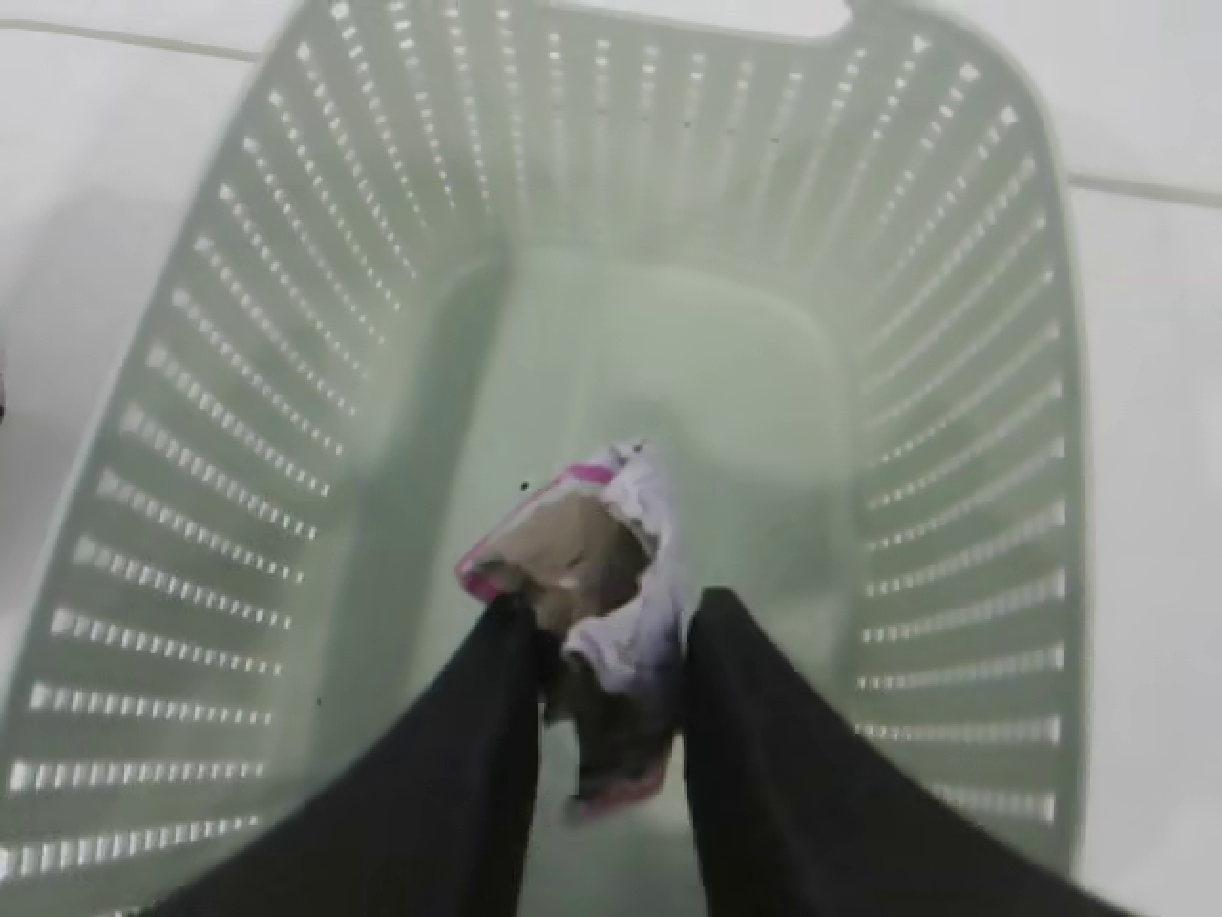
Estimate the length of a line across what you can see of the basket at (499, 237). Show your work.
True size: about 16.0 cm
Opposite edges: (84, 457), (1083, 457)
Size in pixels = 1083 - 84 = 999 px
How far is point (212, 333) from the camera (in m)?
0.176
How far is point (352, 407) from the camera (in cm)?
23.6
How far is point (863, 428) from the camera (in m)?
0.240
